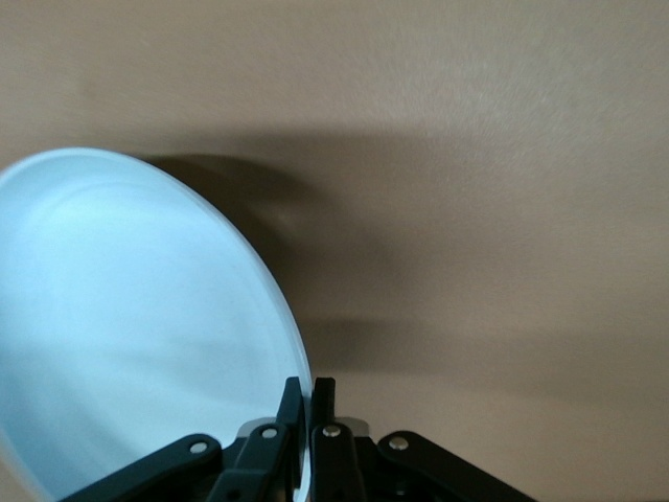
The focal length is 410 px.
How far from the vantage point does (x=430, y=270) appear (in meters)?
0.188

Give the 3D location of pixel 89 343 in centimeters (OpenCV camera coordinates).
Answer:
(-12.6, 4.6, 20.4)

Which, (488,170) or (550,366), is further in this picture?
(550,366)

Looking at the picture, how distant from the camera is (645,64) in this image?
155mm

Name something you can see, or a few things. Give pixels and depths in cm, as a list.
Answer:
- blue plate [136,325]: 19.8 cm

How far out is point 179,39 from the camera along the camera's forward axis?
174mm

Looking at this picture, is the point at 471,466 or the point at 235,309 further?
the point at 235,309

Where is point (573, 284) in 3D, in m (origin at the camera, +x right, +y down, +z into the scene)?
(0.107, 0.015, 0.182)

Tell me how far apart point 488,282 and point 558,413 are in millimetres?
79

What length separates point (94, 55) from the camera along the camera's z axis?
0.180 meters

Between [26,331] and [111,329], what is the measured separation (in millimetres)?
41

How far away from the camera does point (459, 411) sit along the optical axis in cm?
20.6

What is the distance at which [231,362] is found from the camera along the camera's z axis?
0.191 metres

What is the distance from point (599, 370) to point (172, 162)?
0.740 feet

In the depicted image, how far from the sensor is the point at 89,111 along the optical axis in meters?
0.187

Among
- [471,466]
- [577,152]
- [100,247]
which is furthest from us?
[100,247]

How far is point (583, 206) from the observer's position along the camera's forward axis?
17.2 cm

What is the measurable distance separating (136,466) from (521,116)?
0.180m
